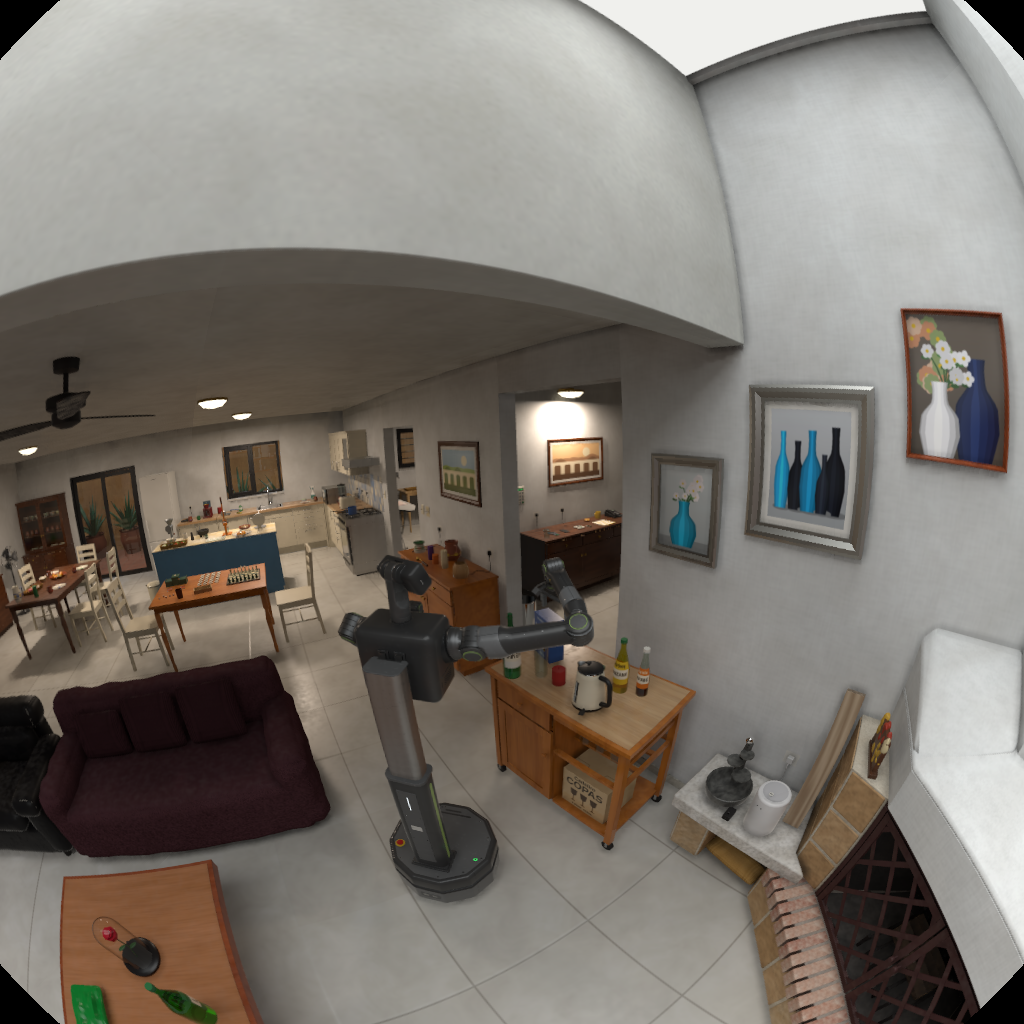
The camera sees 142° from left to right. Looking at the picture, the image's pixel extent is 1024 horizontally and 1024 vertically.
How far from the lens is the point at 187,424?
5.34 metres

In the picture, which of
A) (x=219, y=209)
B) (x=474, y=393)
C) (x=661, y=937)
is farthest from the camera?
(x=474, y=393)

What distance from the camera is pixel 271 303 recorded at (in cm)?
120.1

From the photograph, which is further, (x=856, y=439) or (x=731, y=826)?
(x=731, y=826)

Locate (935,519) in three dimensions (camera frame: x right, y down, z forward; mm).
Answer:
(1445, 26, 871)

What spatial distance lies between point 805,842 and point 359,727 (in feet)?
9.47

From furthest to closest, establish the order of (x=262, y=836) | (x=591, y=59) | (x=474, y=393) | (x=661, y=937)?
(x=474, y=393) > (x=262, y=836) > (x=661, y=937) > (x=591, y=59)

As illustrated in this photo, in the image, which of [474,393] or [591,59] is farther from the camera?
[474,393]

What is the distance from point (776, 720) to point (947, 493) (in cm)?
123.2

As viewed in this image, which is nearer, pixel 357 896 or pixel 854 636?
pixel 854 636

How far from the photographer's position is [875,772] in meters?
0.79

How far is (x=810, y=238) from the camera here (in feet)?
3.40

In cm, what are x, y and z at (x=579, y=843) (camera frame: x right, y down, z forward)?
(36.0, 176.6, 167.6)

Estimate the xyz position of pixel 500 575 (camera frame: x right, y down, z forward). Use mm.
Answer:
(-94, 519, 3337)

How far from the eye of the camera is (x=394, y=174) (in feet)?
1.95

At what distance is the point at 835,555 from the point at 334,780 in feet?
9.77

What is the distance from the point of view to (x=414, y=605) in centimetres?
192.9

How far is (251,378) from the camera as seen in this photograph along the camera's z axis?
2617 millimetres

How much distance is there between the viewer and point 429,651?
119.9 cm

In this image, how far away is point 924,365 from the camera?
0.82 metres

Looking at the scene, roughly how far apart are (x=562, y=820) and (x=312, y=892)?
142.5 cm

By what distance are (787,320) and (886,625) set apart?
48.36 inches

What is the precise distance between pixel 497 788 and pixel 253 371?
318.6 centimetres
